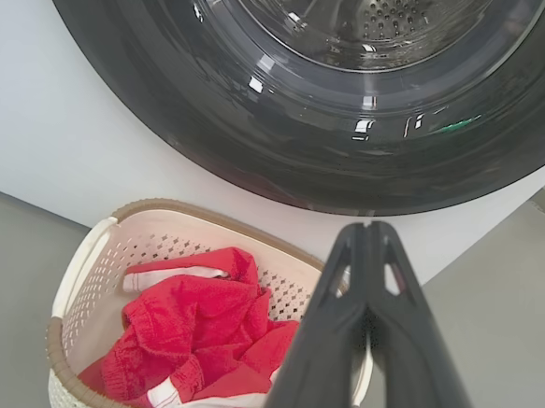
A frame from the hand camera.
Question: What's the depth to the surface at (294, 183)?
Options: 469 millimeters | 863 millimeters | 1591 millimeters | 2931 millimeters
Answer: 469 millimeters

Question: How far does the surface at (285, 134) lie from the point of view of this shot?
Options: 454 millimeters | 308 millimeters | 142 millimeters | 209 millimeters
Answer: 454 millimeters

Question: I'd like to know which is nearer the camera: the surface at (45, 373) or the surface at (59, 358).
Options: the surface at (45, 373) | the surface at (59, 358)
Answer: the surface at (59, 358)

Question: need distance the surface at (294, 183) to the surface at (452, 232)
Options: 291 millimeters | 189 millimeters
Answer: 189 millimeters

